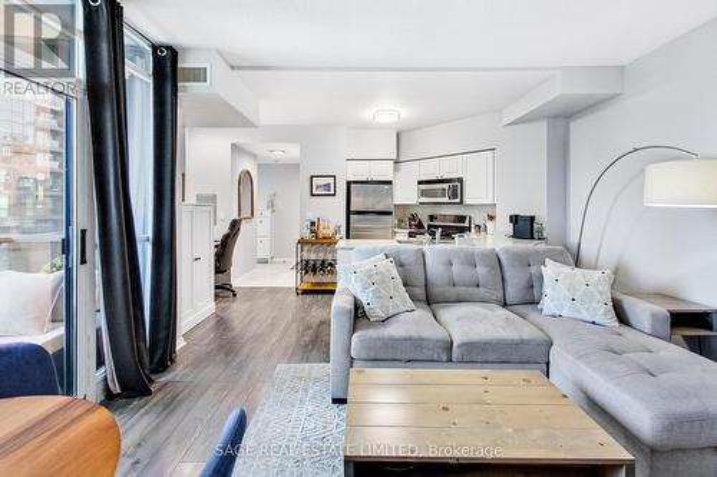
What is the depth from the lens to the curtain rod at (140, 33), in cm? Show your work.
Opposite edges: (123, 23), (154, 44)
Real span across the line of sight: about 28.0 cm
Apparent span = sqrt((154 - 123)^2 + (44 - 23)^2) = 37 px
Focal length: about 410 px
Distance from the camera = focal length * real span / apparent span = 410 * 28.0 / 37 = 310.3 cm
